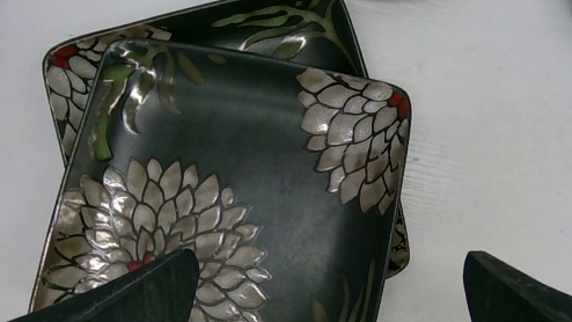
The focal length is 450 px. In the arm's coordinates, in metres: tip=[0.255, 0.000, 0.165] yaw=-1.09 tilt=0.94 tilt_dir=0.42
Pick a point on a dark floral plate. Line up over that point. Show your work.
Dark floral plate: at (257, 162)
Where the gripper would land: (324, 246)
Offset right in the image ≈ -0.041 m
Offset up in the image ≈ 0.051 m
Image right, in the arm's axes = (cos(yaw), sin(yaw)) = (cos(-1.09), sin(-1.09)) = (0.462, -0.887)
Image up, in the arm's axes = (-sin(yaw), cos(yaw)) = (0.887, 0.462)
Move = offset right × image right + offset up × image up = -0.041 × (0.462, -0.887) + 0.051 × (0.887, 0.462) = (0.026, 0.060) m
Goal = tip + move = (0.255, 0.000) + (0.026, 0.060) = (0.281, 0.060) m
Length of the move = √(0.026² + 0.060²) = 0.065 m
Already lined up (within 0.02 m)? 0.065 ≥ 0.02, so no
